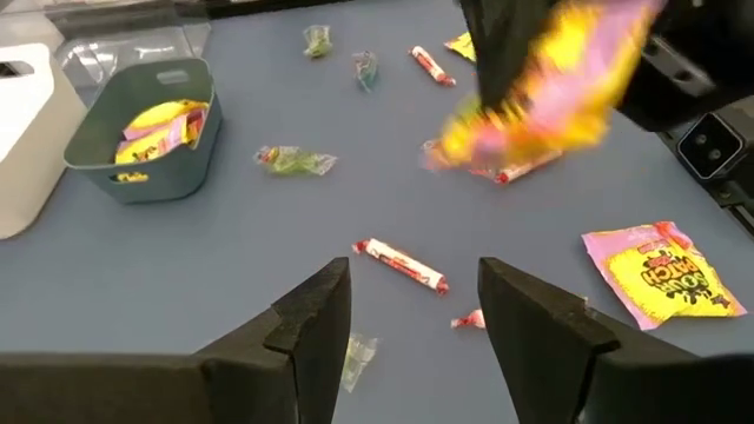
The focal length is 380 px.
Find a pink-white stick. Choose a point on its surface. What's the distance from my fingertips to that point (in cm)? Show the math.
Where the fingertips would meet: pixel (415, 282), depth ≈ 11.0 cm
Pink-white stick: pixel (401, 265), depth ≈ 28.6 cm
Forward = object depth - fingertip depth = 28.6 - 11.0 = 17.6 cm
Right of the fingertips ≈ 0.6 cm
Down from the fingertips ≈ 1.8 cm
Total distance = sqrt(forward^2 + right^2 + down^2) = sqrt(17.6^2 + 0.6^2 + 1.8^2) = 17.7 cm
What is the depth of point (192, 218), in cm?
33.9
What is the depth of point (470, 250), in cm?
29.8
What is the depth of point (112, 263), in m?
0.316
